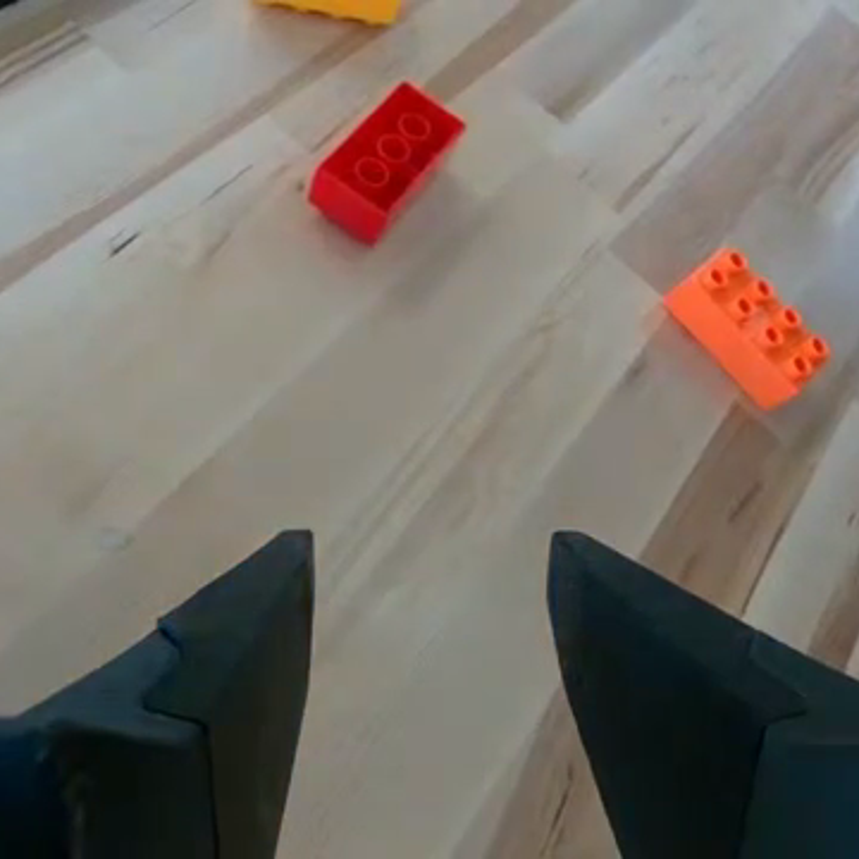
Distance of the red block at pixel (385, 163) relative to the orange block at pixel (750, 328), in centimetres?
16.2
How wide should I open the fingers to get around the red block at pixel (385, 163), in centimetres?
3.2
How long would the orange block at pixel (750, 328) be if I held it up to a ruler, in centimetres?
6.3
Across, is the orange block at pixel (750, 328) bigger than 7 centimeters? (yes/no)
no
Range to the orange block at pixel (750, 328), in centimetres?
31.5
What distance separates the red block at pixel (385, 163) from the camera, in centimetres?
29.2
